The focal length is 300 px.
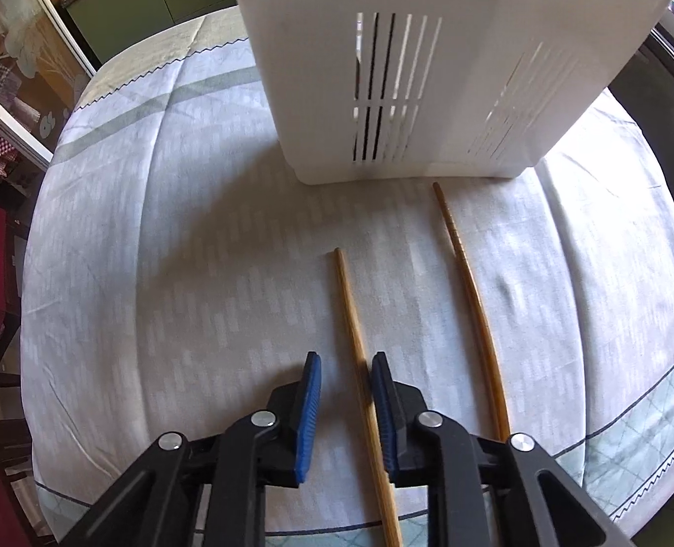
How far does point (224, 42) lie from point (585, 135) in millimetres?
311

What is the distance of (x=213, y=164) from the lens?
156mm

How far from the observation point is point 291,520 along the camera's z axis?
4.19 inches

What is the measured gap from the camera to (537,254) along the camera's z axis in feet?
0.45

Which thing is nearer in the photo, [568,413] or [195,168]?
[568,413]

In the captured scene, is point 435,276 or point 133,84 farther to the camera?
point 133,84

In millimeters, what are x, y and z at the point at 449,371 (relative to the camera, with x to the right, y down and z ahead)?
(50, 44, 124)

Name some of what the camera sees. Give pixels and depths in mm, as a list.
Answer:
- white slotted utensil holder [426,74]: 79 mm

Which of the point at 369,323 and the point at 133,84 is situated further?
the point at 133,84

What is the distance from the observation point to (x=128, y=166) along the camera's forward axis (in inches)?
6.35

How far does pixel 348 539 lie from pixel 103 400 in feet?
0.49

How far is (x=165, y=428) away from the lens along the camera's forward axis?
0.390 ft

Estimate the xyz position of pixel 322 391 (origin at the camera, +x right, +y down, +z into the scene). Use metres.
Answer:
(-0.006, 0.051, 0.124)

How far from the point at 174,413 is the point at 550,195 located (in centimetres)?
24.0

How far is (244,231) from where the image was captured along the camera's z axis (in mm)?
144

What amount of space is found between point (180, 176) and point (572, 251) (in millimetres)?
233

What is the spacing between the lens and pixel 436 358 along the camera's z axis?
0.13m

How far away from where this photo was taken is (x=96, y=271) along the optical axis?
142 millimetres
